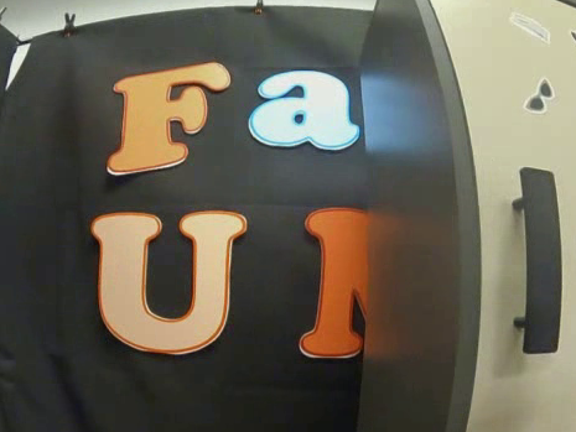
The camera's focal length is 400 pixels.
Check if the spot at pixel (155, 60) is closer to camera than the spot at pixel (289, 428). No.
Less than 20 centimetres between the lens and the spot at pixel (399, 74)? No.
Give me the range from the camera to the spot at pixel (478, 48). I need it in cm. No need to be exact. 31
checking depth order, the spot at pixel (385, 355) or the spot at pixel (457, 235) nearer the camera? spot at pixel (457, 235)
